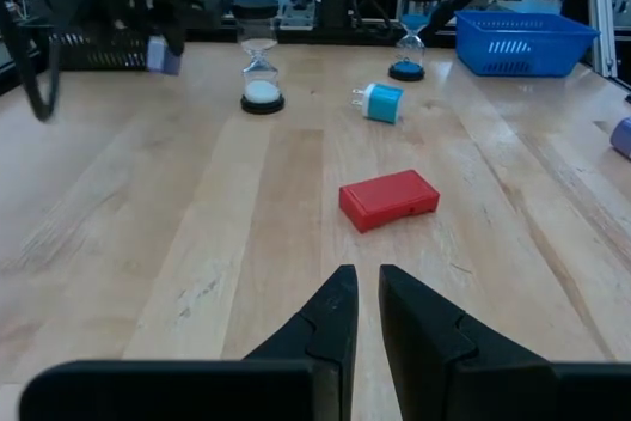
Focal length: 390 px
> If y coordinates were measured upward from the bottom edge of the photo, which of the sand timer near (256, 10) or the red block near (396, 195) would have the larger y?
a. the red block
b. the sand timer
b. the sand timer
> Compared with the red block near (396, 195), does the sand timer have more room between it and the photo's top edge?
a. no
b. yes
a. no
> From the camera's view, can you rule out the red block near (396, 195) being to the left of the sand timer?
a. no
b. yes
b. yes
> Which side of the sand timer, right or left from the camera's view, can a gripper come in from sideways with no risk of bumping the red block near (396, 195)?
a. left
b. right
a. left
